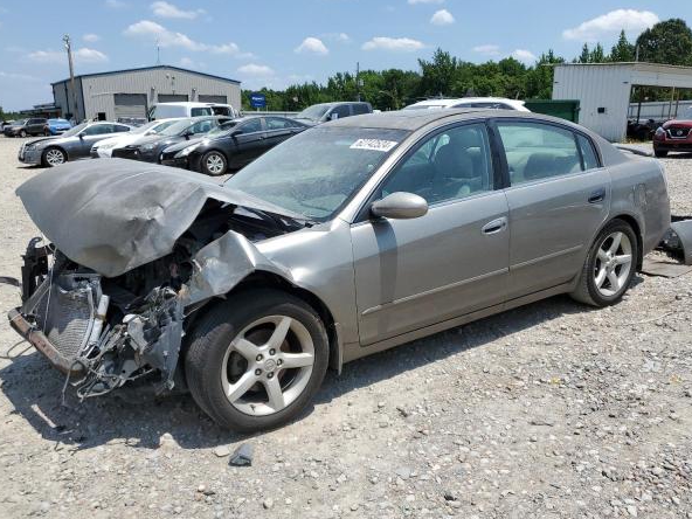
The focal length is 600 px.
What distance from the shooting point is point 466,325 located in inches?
182

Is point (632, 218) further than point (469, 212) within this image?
Yes

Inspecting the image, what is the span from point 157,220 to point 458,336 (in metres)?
2.41

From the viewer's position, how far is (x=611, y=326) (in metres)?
4.53

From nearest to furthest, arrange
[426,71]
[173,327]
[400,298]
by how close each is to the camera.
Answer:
1. [173,327]
2. [400,298]
3. [426,71]

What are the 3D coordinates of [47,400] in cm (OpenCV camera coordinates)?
(-181, 85, 359)

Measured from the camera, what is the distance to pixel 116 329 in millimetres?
2984

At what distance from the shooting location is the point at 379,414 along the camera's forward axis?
3410 millimetres

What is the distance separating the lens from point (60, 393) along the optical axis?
3.67 m

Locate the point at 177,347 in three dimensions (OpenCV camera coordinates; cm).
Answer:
(-81, 42, 286)

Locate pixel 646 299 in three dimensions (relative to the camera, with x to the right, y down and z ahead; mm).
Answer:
(2539, 340, 5054)

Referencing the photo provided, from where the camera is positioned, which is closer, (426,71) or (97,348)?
(97,348)

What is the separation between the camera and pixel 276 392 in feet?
10.5

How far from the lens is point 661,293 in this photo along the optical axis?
16.9 ft

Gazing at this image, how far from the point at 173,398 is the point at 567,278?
2968mm

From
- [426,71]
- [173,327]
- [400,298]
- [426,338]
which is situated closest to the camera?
[173,327]

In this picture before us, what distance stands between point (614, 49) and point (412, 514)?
66703 mm

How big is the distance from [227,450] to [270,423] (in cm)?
26

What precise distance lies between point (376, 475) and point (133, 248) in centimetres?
164

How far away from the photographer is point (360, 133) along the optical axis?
13.4 ft

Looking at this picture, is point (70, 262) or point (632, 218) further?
point (632, 218)

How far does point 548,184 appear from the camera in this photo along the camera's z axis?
427 centimetres

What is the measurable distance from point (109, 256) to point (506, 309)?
8.74 feet
